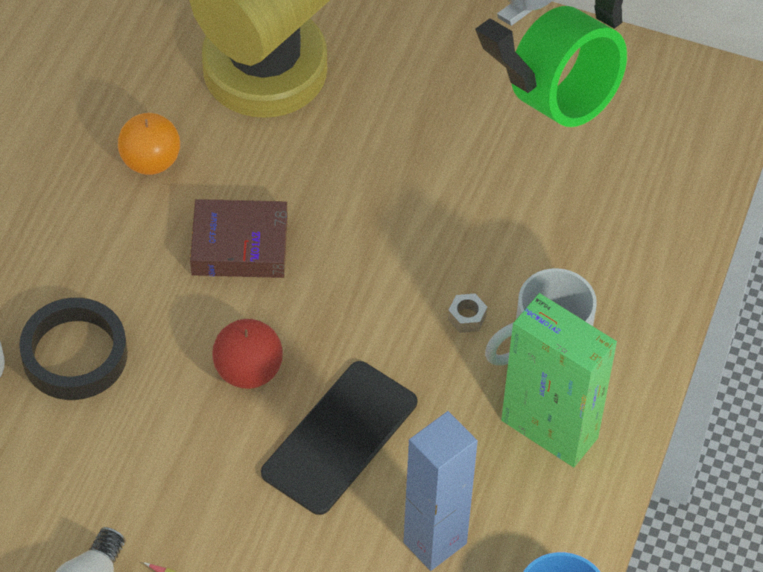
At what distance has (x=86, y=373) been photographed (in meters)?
2.110

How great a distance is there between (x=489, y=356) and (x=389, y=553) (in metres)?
0.206

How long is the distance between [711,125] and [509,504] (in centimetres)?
48.7

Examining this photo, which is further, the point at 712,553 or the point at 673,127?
the point at 712,553

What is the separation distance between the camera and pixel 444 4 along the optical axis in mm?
2367

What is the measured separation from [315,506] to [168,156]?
400mm

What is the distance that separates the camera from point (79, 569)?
6.355 ft

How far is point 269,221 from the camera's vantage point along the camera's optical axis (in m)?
2.177

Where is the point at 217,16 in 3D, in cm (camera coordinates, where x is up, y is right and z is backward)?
(26.2, -16.0, -219.3)

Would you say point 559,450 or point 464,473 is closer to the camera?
point 464,473

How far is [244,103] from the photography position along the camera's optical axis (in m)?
2.261

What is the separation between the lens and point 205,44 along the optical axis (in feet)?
7.509

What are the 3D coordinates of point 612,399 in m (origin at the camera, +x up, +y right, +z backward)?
(-0.106, 0.216, -2.104)

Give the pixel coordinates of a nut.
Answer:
[467,304]

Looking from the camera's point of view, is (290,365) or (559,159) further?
(559,159)

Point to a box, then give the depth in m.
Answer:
(439, 490), 1.880 m

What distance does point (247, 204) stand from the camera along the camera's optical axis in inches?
86.12

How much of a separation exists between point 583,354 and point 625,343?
0.706ft

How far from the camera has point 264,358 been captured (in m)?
2.063
